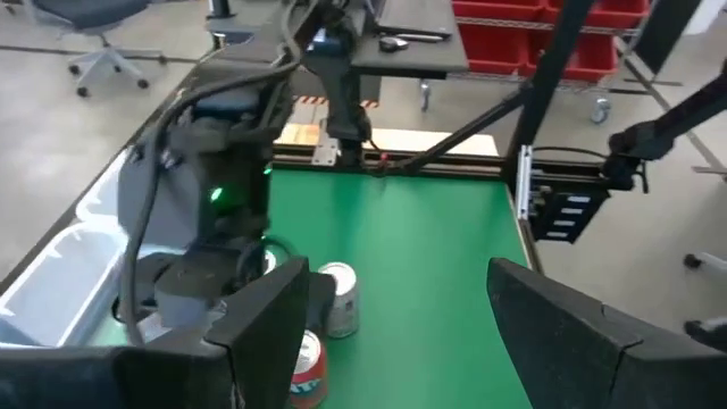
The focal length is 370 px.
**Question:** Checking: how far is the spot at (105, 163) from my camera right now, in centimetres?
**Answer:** The depth is 212.9 centimetres.

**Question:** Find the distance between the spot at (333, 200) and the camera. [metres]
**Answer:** It's roughly 0.785 metres from the lens.

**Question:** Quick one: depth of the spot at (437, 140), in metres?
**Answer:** Looks like 0.932 metres.

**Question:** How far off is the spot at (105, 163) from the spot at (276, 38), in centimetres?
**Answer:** Approximately 230.0 centimetres.

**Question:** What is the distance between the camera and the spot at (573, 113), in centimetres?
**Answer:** It's 267.5 centimetres away.

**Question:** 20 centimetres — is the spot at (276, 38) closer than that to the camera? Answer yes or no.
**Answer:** No.

